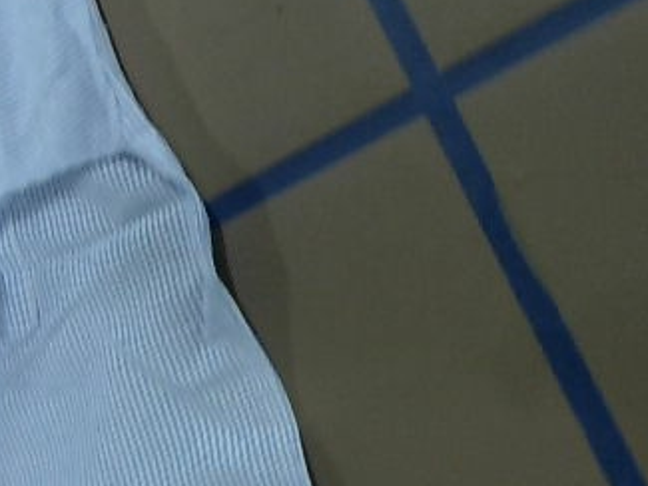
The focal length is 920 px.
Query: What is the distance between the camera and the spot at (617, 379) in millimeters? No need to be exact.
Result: Roughly 271 mm
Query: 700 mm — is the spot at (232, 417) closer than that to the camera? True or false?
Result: True
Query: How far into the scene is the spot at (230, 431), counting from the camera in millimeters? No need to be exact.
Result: Roughly 312 mm
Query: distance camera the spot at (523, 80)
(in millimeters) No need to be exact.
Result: Roughly 280 mm
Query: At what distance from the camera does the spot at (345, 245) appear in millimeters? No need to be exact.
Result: Roughly 300 mm
